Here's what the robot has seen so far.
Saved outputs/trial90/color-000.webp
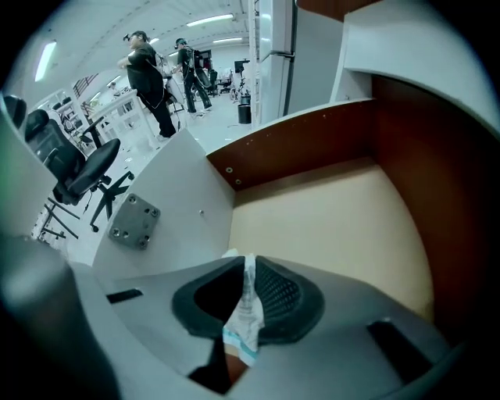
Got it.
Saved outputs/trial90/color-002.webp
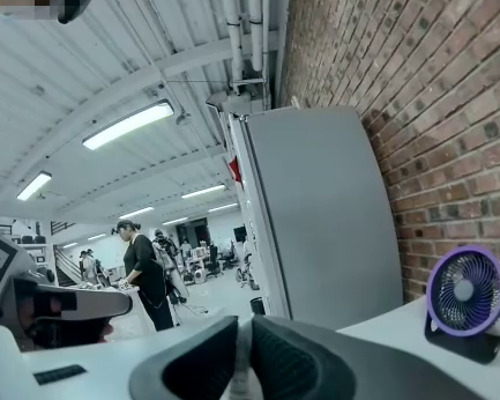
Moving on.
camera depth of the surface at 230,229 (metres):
3.782
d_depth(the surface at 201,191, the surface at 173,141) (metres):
0.846
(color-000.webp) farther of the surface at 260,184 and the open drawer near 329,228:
surface at 260,184
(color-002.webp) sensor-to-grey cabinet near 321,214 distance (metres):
0.589
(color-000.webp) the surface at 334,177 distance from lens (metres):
0.164
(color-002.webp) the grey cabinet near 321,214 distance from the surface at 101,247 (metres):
4.583
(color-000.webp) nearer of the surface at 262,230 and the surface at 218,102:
surface at 262,230
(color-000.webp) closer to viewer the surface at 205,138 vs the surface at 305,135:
surface at 305,135
